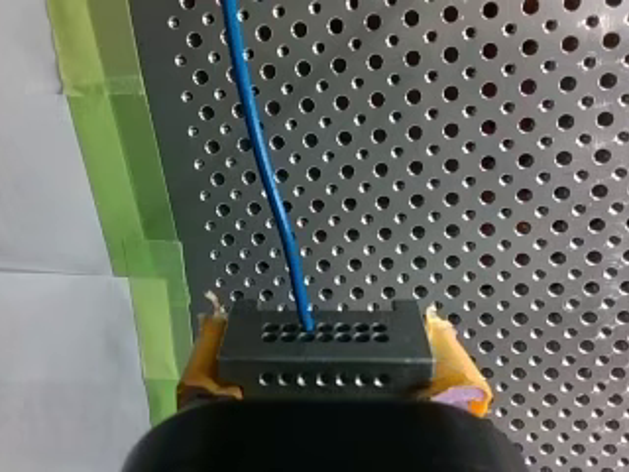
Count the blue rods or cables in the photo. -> One
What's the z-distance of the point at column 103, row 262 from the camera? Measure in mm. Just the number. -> 398
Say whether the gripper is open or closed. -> It can't be clearly determined
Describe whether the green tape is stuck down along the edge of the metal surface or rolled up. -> The green tape is stuck down in strips along the edge of the metal surface.
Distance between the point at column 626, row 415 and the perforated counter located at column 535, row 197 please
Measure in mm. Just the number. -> 164
